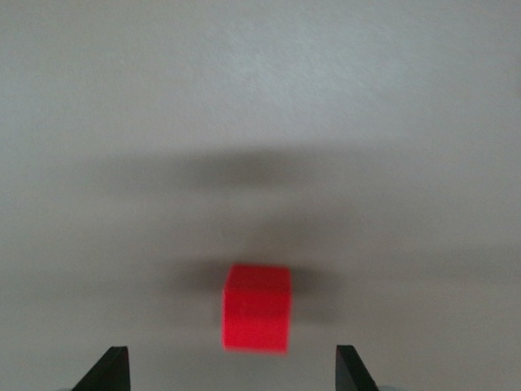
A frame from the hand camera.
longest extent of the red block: 69 millimetres
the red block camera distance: 251 millimetres
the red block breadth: 48 millimetres
